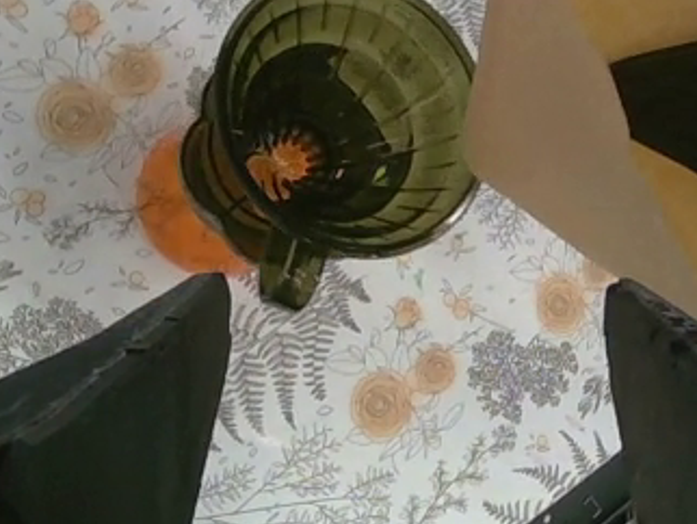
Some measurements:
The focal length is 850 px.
1. Estimate the camera's range to the spot at pixel (574, 358).
56.9 centimeters.
2. Find the real distance, not the image one, between the spot at pixel (494, 338) and the spot at pixel (574, 358).
6.5 centimeters.
3. Estimate the camera's range to the spot at pixel (613, 191).
18.0 centimeters.
